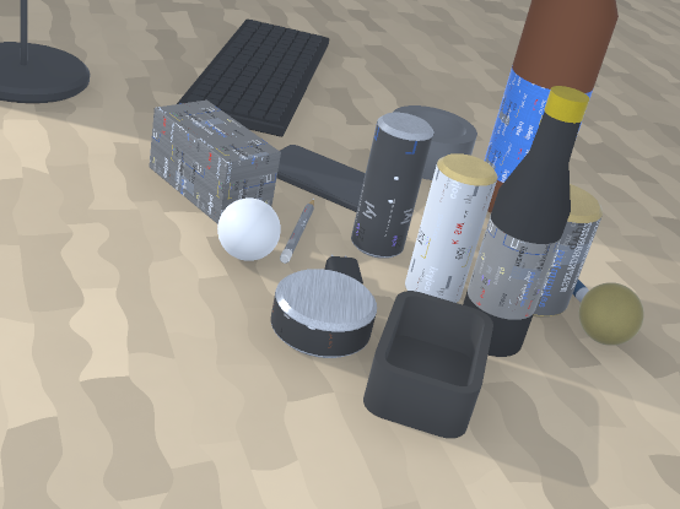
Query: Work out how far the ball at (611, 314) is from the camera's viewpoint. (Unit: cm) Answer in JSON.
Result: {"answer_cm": 79.7}
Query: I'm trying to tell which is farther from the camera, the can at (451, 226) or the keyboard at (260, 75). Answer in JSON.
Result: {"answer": "keyboard"}
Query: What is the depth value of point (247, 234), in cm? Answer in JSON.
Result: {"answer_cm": 80.3}
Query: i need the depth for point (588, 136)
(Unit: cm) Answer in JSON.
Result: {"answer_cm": 126.7}
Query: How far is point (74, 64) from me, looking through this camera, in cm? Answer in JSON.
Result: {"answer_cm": 110.1}
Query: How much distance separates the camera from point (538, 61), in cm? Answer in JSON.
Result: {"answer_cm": 92.1}
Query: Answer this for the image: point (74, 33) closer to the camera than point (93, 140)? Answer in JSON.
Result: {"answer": false}
